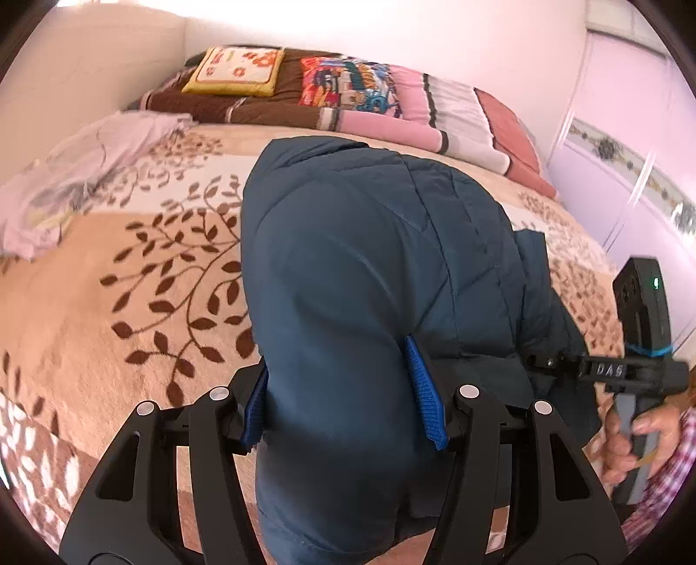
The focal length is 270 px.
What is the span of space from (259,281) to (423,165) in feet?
0.51

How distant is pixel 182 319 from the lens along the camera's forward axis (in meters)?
0.21

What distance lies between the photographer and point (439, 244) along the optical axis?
0.15 m

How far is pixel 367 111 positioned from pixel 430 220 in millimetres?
846

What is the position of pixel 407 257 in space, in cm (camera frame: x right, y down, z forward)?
(3.4, -1.1, 13.8)

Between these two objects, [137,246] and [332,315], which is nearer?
[332,315]

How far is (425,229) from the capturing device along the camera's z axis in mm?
150

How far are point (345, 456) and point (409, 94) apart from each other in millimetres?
1204

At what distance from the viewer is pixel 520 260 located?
16.4 cm

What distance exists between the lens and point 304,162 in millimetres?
182

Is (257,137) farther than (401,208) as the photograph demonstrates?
Yes

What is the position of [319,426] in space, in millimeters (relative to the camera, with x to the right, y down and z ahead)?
(-9, 53, 85)

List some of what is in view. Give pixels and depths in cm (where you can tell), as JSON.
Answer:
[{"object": "pale garment", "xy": [74, 182]}, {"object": "wardrobe", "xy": [631, 174]}, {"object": "bed", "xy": [108, 278]}, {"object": "dark blue padded jacket", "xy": [366, 278], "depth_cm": 12.2}]

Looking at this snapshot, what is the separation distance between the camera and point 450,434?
6.3cm

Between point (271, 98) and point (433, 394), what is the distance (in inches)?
39.84

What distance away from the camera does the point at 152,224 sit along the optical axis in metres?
0.29

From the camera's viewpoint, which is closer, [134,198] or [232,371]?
[232,371]

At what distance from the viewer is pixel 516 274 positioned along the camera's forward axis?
0.516 ft
